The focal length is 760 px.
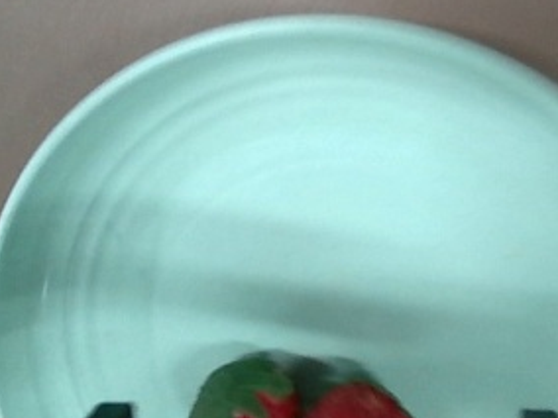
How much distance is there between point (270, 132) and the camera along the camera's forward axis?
20.9 centimetres

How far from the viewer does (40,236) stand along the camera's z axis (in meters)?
0.22

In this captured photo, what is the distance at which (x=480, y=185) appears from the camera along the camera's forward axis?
198 millimetres

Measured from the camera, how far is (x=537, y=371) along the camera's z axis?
0.687 feet

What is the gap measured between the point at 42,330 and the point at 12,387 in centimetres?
1.8

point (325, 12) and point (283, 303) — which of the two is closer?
point (325, 12)

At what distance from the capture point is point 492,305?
0.681 feet

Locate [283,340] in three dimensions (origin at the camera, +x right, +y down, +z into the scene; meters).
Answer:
(0.002, 0.038, 0.227)

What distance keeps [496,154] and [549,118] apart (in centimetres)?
1.9

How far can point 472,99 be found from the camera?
0.18m

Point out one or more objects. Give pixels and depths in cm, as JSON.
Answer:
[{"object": "plate", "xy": [331, 106], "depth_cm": 20.0}]

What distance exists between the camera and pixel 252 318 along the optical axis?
0.23 meters

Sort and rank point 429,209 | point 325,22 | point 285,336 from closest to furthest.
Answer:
point 325,22
point 429,209
point 285,336

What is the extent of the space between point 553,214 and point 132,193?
0.12 meters

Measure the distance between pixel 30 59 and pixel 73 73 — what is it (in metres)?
0.01

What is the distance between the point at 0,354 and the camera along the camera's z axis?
0.23 meters

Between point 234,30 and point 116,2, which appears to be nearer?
point 234,30

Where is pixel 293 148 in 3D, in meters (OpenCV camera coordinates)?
(0.005, -0.017, 0.209)
